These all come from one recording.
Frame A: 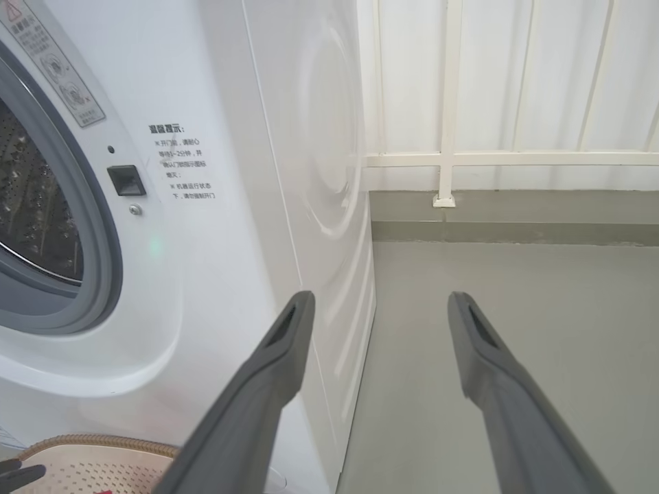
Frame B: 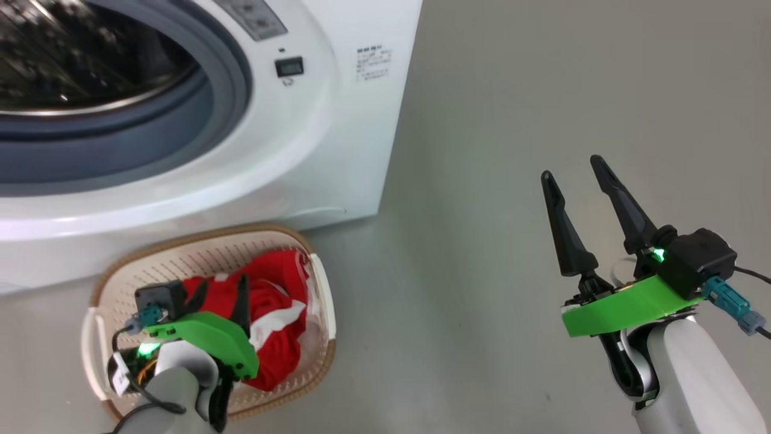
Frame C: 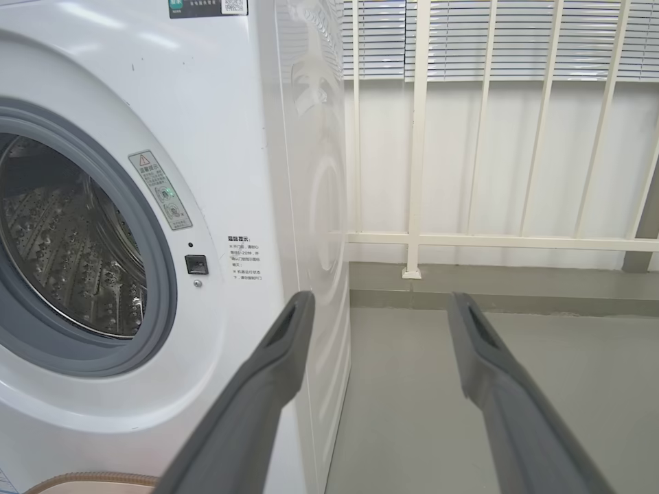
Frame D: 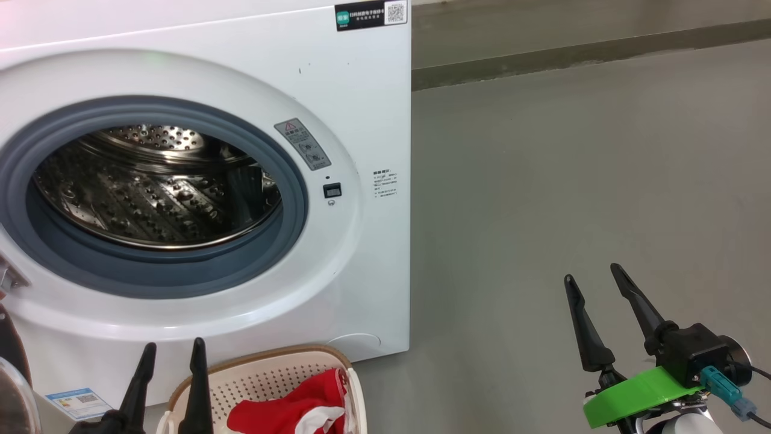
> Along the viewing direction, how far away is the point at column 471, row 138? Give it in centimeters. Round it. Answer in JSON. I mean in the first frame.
{"value_cm": 116}
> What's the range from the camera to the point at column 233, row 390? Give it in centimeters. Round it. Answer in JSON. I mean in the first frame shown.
{"value_cm": 7}
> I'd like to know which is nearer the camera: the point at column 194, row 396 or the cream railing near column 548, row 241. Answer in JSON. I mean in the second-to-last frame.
{"value": "point at column 194, row 396"}
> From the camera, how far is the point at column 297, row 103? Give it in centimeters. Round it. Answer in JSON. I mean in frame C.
{"value_cm": 39}
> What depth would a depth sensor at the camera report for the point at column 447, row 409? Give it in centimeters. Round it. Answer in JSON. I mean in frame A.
{"value_cm": 56}
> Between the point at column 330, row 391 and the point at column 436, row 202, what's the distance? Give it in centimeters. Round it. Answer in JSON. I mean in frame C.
{"value_cm": 97}
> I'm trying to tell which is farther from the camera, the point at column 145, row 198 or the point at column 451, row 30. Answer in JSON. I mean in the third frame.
{"value": "point at column 451, row 30"}
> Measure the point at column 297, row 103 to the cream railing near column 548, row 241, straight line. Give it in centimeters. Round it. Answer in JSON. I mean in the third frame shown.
{"value_cm": 120}
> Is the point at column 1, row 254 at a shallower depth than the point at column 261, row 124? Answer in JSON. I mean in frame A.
{"value": false}
